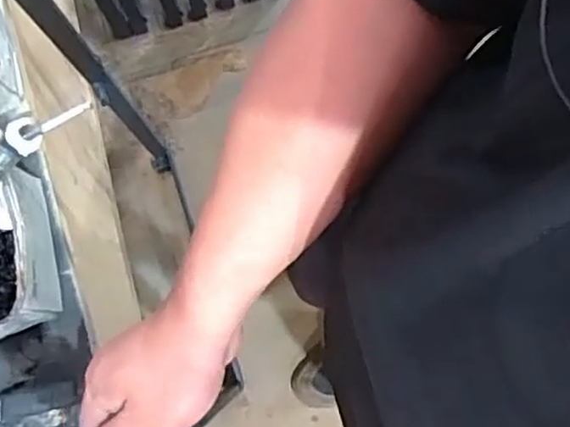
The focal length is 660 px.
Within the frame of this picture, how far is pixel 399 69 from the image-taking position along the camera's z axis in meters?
0.33

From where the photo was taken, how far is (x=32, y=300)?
50.7cm

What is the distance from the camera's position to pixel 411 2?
31.2 cm

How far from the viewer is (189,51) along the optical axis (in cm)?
145.5

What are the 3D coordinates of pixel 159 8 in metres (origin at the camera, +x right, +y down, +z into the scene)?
(-0.272, -0.444, 1.387)

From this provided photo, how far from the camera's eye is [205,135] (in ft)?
4.41

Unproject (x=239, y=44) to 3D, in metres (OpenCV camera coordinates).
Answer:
(-0.104, -0.387, 1.481)

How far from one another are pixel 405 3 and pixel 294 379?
41.63 inches

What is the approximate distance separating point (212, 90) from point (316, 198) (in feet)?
3.52

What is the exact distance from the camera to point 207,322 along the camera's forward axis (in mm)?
397

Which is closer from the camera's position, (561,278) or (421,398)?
(561,278)

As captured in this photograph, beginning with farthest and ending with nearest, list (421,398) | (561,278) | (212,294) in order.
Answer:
(212,294)
(421,398)
(561,278)

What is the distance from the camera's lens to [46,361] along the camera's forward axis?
54.9cm

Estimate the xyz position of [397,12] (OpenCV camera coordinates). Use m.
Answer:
(0.054, -0.097, 0.314)

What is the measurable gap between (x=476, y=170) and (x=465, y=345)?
72 mm

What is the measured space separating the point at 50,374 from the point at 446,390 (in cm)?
36.6

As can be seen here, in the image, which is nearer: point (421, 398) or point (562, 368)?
point (562, 368)

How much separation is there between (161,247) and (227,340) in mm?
969

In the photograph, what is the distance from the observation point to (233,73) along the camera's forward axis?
1411 mm

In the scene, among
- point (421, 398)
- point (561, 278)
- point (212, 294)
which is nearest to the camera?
point (561, 278)

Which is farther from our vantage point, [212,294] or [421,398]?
[212,294]

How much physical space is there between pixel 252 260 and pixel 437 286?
0.13 meters

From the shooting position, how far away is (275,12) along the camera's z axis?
148.6cm
